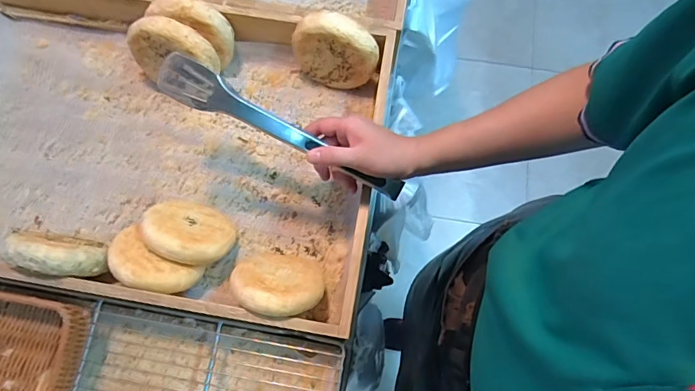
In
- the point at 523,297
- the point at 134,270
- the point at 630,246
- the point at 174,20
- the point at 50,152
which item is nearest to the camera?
the point at 630,246

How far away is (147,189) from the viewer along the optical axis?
23.95 inches

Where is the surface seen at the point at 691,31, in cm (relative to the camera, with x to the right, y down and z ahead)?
(19.5, -9.3, 25.7)

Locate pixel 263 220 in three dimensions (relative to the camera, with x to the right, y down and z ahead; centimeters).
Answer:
(-11.7, 3.4, 60.0)

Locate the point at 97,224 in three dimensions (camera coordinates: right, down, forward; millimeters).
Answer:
(-347, 40, 600)

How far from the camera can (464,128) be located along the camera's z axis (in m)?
0.459

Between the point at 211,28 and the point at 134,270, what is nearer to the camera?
the point at 134,270

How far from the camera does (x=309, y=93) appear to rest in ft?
2.172

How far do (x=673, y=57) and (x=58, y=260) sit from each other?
1.897 feet

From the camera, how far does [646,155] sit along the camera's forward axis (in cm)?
22.6

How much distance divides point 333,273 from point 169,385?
244 mm

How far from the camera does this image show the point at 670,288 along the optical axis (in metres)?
0.193

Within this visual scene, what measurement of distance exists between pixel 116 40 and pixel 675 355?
2.535 feet

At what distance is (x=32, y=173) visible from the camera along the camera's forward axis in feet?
2.032

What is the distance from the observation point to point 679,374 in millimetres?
187

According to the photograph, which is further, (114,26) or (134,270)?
(114,26)

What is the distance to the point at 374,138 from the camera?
472mm

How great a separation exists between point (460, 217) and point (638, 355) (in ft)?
4.173

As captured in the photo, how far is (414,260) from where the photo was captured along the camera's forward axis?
56.98 inches

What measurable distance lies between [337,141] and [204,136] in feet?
0.762

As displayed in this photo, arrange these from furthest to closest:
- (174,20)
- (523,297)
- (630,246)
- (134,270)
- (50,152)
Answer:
(50,152), (174,20), (134,270), (523,297), (630,246)

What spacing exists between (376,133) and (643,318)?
31.9 centimetres

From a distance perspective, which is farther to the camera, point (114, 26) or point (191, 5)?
point (114, 26)
